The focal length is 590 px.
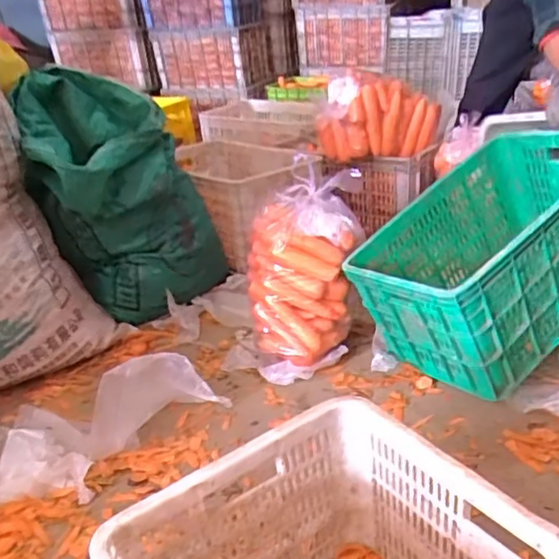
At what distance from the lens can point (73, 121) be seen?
1.515 m

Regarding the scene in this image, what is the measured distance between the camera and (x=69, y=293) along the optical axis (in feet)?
4.613

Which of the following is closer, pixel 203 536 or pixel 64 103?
pixel 203 536

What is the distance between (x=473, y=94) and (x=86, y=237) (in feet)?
4.040

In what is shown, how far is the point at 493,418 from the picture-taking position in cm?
107.1

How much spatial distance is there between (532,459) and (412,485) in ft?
1.357

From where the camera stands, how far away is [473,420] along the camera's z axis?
3.513 feet

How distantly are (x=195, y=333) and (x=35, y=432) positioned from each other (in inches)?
19.29

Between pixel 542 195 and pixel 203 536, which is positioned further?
pixel 542 195

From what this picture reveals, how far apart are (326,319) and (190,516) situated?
68.5 centimetres

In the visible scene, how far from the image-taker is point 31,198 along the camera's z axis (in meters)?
1.381

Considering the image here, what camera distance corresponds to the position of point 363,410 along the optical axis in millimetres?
698

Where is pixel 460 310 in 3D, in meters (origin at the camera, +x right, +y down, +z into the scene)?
(0.299, 0.058, 0.961)

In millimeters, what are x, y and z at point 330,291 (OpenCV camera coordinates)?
(111, 38, 1247)

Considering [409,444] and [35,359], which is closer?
[409,444]

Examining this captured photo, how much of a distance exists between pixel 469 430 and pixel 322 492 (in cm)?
42.1

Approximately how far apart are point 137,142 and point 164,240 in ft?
0.710

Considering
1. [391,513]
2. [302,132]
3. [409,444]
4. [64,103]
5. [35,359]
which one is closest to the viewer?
[409,444]

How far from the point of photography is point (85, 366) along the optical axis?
4.499ft

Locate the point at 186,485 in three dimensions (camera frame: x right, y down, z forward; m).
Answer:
(-0.100, 0.228, 0.624)

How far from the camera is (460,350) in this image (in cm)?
103.5

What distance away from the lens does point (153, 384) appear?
114.8 centimetres

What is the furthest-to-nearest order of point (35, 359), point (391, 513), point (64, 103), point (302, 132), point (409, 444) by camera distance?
point (302, 132) → point (64, 103) → point (35, 359) → point (391, 513) → point (409, 444)
